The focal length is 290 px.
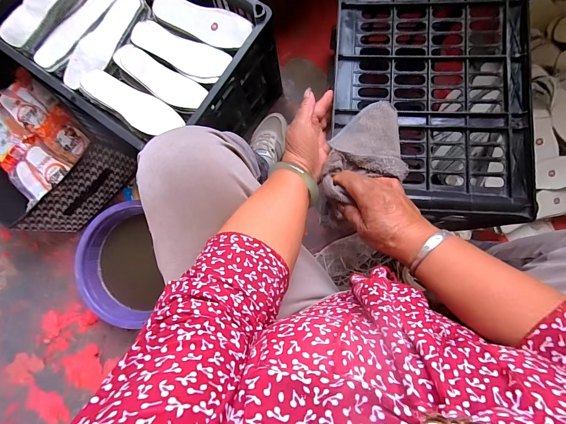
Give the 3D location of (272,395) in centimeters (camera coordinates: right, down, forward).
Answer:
(-0.6, 10.0, 15.7)

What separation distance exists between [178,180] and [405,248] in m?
0.253

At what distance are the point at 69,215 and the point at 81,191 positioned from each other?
0.249ft

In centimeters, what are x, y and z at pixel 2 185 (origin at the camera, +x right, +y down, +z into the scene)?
(-68.3, -6.5, 70.3)

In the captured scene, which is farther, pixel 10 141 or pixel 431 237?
pixel 10 141

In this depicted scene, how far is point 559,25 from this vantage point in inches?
25.98

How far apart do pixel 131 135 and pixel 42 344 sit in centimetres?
71.4

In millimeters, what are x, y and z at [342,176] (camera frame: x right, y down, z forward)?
(76, -46, 369)

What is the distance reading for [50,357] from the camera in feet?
2.640

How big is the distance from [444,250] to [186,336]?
26.0 centimetres

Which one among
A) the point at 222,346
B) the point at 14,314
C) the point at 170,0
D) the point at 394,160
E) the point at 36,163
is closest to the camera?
the point at 222,346

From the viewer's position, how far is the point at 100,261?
0.728m

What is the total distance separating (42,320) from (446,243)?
1.030m

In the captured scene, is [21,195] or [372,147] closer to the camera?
[372,147]

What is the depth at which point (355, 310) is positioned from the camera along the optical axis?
28.2cm

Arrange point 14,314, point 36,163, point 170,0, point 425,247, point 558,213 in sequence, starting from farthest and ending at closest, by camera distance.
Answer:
point 14,314 → point 36,163 → point 558,213 → point 170,0 → point 425,247

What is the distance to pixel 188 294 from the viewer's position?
23.8cm

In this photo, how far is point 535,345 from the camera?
0.793 ft

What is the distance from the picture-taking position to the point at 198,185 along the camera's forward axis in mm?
302

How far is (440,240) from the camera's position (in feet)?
1.016

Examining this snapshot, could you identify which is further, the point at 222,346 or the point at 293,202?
the point at 293,202

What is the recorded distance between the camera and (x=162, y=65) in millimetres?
590

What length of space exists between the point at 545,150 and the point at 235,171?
0.714m
